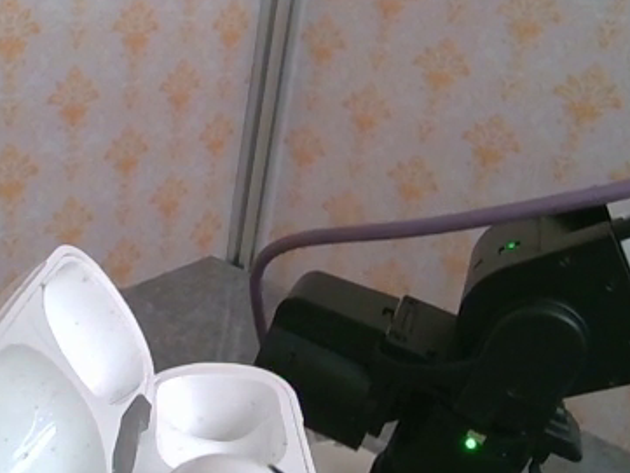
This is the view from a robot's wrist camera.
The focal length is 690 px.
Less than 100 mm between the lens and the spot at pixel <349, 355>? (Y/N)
N.
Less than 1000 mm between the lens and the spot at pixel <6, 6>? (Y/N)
Y.
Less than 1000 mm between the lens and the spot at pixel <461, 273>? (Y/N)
Y.
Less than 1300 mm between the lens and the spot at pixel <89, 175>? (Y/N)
Y.
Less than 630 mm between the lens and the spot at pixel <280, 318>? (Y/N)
Y.
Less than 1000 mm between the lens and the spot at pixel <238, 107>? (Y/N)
Y.
